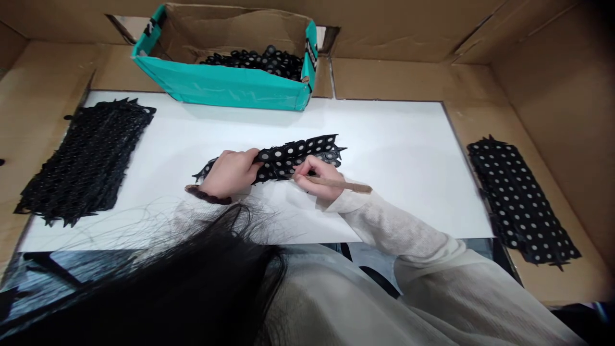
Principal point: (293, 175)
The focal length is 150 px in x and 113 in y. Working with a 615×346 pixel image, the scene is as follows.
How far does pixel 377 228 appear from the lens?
0.789 ft

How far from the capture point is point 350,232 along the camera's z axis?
10.56 inches

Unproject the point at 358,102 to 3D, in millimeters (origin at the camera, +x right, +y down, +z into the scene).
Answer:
(157, -237, 368)

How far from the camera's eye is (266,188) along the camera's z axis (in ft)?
0.94

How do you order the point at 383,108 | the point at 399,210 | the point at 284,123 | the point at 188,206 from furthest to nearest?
the point at 383,108 > the point at 284,123 > the point at 399,210 > the point at 188,206

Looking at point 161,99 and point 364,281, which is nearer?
point 364,281

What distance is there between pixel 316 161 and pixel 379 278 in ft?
1.61

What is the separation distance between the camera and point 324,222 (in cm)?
27.1

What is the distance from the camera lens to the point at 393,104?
1.224 ft

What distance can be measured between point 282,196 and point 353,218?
0.437ft

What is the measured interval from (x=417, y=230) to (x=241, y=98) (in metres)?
0.43

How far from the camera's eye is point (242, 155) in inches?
8.74

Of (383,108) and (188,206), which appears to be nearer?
(188,206)

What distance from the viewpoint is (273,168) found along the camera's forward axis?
27.7cm

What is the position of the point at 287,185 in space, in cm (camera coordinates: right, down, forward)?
(-1.3, 2.5, 29.2)

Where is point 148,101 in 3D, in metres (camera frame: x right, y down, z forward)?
(-0.325, -0.223, 0.338)

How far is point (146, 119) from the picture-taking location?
1.048 feet

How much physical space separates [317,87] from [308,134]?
175 millimetres

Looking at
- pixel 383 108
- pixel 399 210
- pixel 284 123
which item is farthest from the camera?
pixel 383 108

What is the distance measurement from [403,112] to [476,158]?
20.2 cm

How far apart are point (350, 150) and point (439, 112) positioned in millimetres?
283

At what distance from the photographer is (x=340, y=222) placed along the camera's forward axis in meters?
0.27

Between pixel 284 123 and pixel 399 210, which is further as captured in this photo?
pixel 284 123
